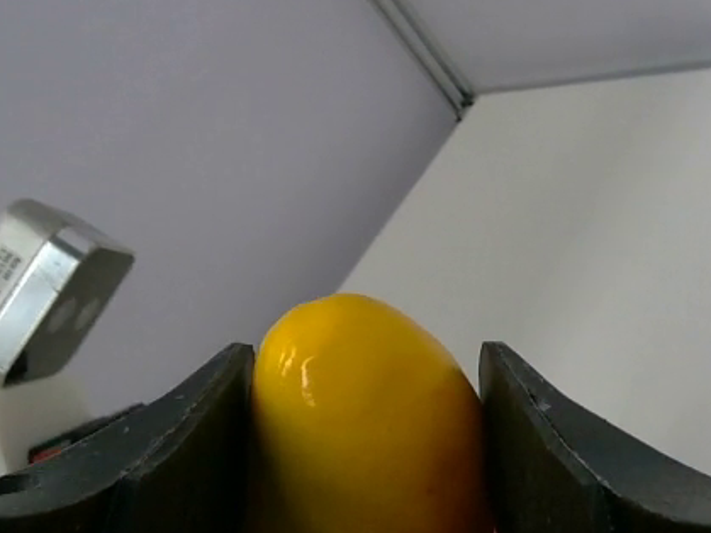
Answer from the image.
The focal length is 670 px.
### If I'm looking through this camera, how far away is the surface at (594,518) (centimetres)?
7.4 cm

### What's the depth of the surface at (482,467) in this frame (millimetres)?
122 mm

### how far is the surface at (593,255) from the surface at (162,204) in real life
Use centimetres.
44.2 cm

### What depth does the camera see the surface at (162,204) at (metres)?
0.714 m

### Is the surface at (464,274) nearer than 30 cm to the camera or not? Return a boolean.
false

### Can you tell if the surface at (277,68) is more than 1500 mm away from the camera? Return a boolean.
false

